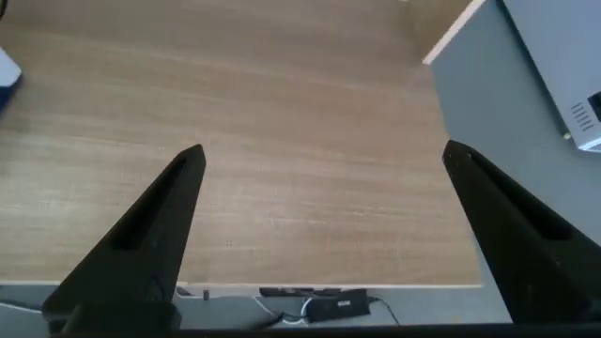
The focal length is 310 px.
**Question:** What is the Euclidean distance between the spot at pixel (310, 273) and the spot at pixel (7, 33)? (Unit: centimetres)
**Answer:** I get 39.7 cm.

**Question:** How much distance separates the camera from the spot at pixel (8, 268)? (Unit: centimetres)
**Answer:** Close to 23.6 cm.

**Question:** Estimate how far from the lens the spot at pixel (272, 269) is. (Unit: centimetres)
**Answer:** Roughly 29.3 cm.

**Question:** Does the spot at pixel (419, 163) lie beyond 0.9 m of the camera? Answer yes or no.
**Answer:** no

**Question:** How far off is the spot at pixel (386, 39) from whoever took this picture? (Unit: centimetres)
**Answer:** 49.0 cm from the camera.

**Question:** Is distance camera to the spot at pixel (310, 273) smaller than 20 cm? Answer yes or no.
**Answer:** no

